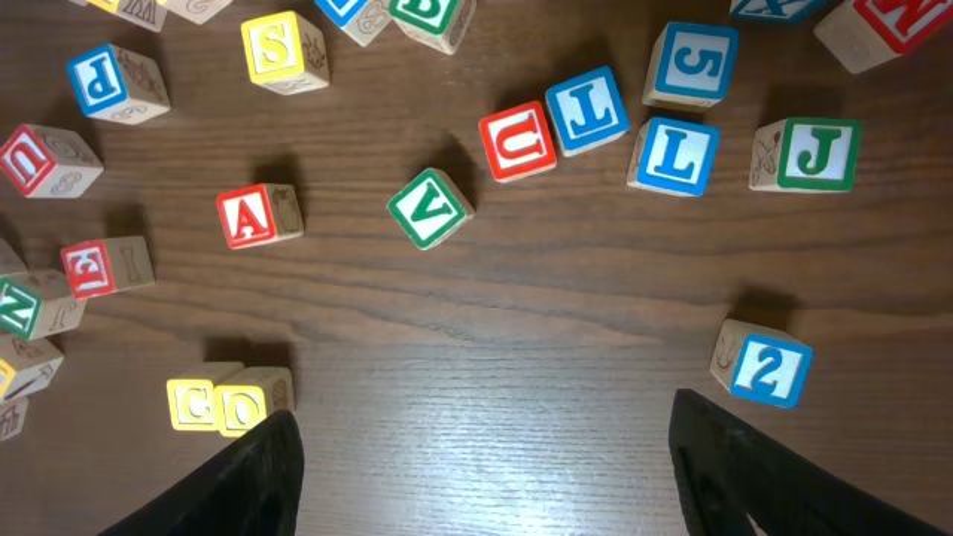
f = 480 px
Give your best guess for how wide the red-printed block @ <514, 128> is.
Answer:
roughly 30 millimetres
Not the pixel distance, the real one: how far is the yellow cube @ <286, 52> from the red-printed block @ <514, 128>?
Answer:
roughly 119 millimetres
What depth does the camera see the yellow cube @ <286, 52> at?
Answer:
roughly 235 millimetres
